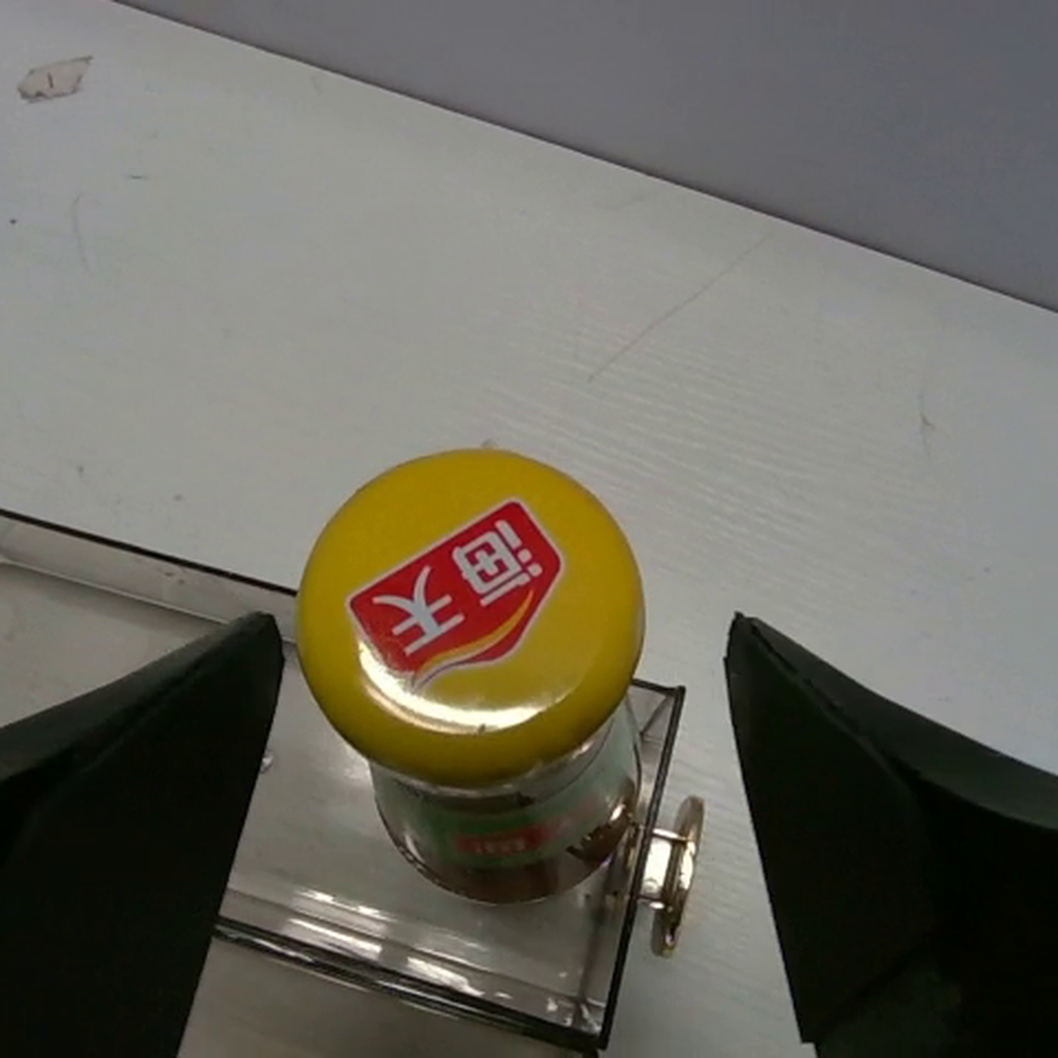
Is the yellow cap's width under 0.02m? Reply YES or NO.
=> NO
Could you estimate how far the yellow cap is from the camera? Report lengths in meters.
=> 0.078m
